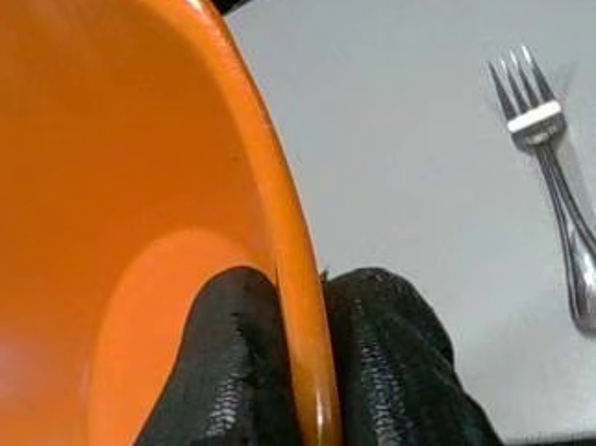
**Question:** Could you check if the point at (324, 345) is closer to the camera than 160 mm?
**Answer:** yes

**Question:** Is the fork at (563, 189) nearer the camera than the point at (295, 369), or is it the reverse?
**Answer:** point at (295, 369)

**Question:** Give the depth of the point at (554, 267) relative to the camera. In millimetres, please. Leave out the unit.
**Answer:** 292

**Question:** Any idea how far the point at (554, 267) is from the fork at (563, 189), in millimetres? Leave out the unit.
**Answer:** 39

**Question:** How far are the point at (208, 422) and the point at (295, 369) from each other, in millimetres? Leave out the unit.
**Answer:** 11

